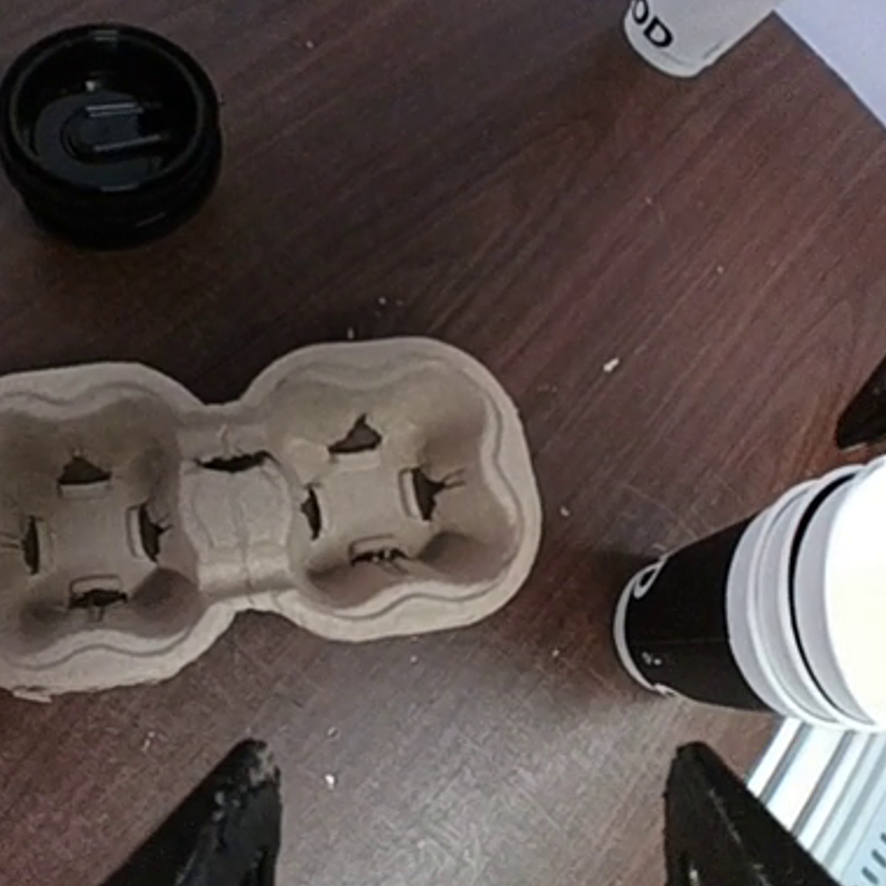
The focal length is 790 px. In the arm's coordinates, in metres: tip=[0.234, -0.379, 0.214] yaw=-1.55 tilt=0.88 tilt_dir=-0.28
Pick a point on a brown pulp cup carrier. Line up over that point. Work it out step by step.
Brown pulp cup carrier: pixel (106, 511)
Spot straight below the gripper: (290, 716)
Gap right in the picture ≈ -0.075 m
Gap up in the picture ≈ 0.071 m
Picture right, in the arm's axes = (cos(yaw), sin(yaw)) = (cos(-1.55), sin(-1.55)) = (0.021, -1.000)
Picture up, in the arm's axes = (-sin(yaw), cos(yaw)) = (1.000, 0.021)
Move = gap right · picture right + gap up · picture up = -0.075 · (0.021, -1.000) + 0.071 · (1.000, 0.021) = (0.069, 0.076) m
Goal = tip + move = (0.234, -0.379) + (0.069, 0.076) = (0.303, -0.303) m
Distance to move = √(0.069² + 0.076²) = 0.103 m
Already lined up (within 0.02 m)? 0.103 ≥ 0.02, so no
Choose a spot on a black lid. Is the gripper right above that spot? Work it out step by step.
Black lid: pixel (106, 110)
Spot straight below the gripper: (290, 716)
Gap right in the picture ≈ -0.103 m
Gap up in the picture ≈ 0.223 m
Picture right, in the arm's axes = (cos(yaw), sin(yaw)) = (cos(-1.55), sin(-1.55)) = (0.021, -1.000)
Picture up, in the arm's axes = (-sin(yaw), cos(yaw)) = (1.000, 0.021)
Move = gap right · picture right + gap up · picture up = -0.103 · (0.021, -1.000) + 0.223 · (1.000, 0.021) = (0.221, 0.108) m
Goal = tip + move = (0.234, -0.379) + (0.221, 0.108) = (0.455, -0.271) m
Distance to move = √(0.221² + 0.108²) = 0.246 m
Lined up (within 0.02 m)? 0.246 ≥ 0.02, so no
